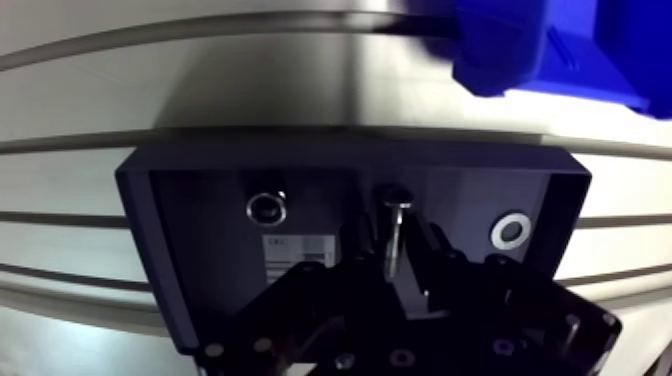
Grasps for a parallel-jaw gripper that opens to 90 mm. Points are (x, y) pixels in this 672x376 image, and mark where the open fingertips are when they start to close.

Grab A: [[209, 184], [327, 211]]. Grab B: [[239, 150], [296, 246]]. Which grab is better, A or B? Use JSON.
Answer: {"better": "A", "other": "blocked"}

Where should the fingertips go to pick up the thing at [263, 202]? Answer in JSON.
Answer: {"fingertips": [[225, 187], [310, 210]]}

